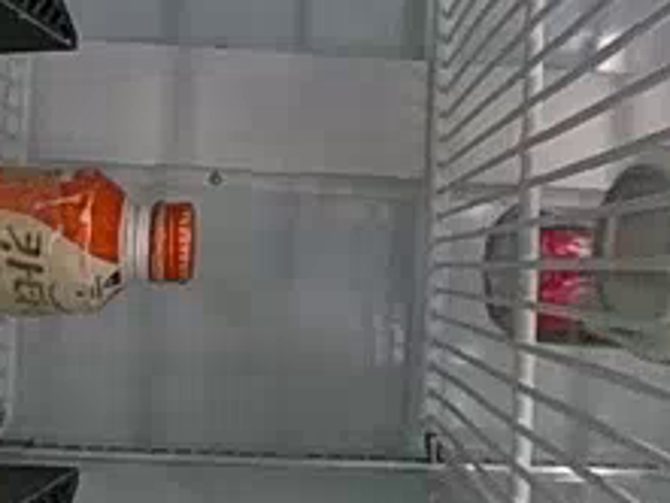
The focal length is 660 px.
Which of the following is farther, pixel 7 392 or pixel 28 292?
pixel 7 392

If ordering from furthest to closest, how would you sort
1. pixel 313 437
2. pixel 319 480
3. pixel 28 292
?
pixel 313 437 > pixel 319 480 > pixel 28 292

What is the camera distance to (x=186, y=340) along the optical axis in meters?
0.46

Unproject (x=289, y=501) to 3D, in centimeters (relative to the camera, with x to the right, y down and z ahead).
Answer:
(-2.5, 13.7, 36.0)

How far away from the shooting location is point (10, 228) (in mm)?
261

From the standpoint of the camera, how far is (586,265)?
20.9cm

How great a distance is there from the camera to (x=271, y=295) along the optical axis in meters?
0.46

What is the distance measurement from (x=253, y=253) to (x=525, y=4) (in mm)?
248

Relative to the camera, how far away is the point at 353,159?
0.46 meters

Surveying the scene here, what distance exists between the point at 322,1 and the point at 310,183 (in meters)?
0.13

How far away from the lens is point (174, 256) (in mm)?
288

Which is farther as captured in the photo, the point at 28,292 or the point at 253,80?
the point at 253,80

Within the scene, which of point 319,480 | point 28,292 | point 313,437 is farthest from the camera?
point 313,437

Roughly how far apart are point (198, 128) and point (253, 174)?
4.8 cm

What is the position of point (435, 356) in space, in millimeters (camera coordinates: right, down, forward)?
(66, 70, 441)

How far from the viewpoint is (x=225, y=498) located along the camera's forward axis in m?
0.36

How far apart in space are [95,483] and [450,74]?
344mm

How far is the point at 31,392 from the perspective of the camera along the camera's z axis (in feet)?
1.46

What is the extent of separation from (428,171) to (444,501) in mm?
214

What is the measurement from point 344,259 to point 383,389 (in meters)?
0.10

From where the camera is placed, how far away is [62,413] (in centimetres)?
44.6

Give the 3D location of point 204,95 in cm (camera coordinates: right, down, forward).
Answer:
(-8.9, -10.7, 44.9)
